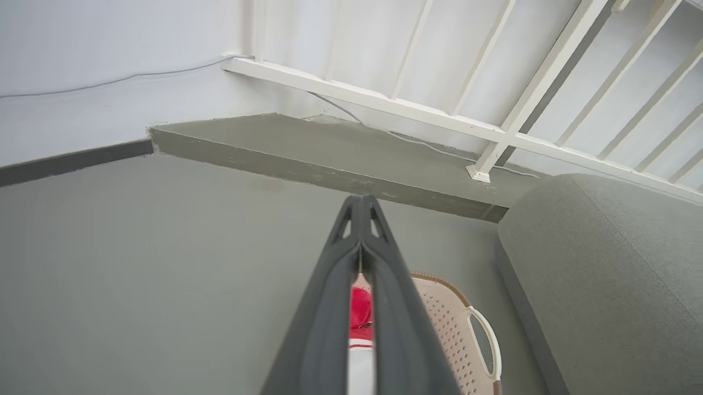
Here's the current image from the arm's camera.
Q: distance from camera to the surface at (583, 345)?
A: 413 millimetres
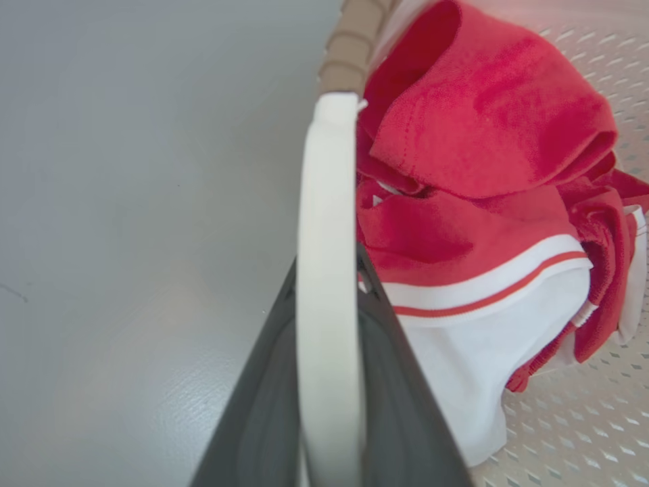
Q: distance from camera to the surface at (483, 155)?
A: 128 millimetres
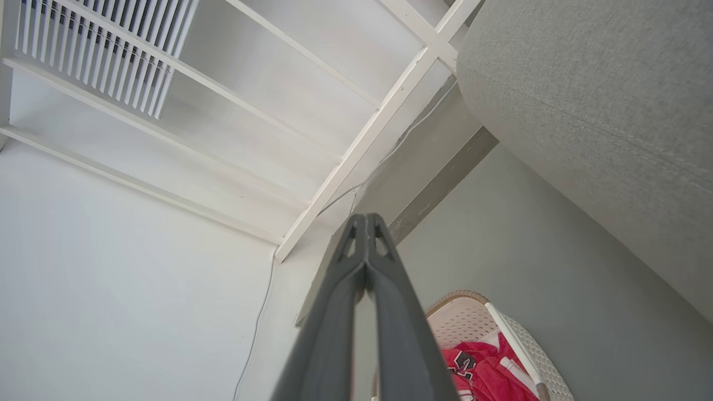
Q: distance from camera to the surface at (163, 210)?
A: 844 millimetres
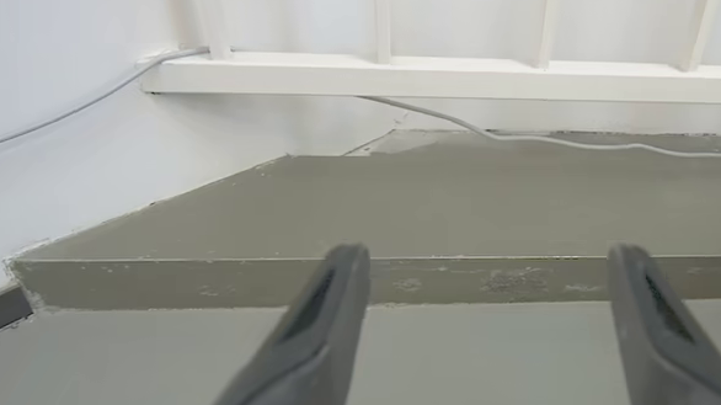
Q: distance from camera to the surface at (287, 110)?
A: 905 millimetres
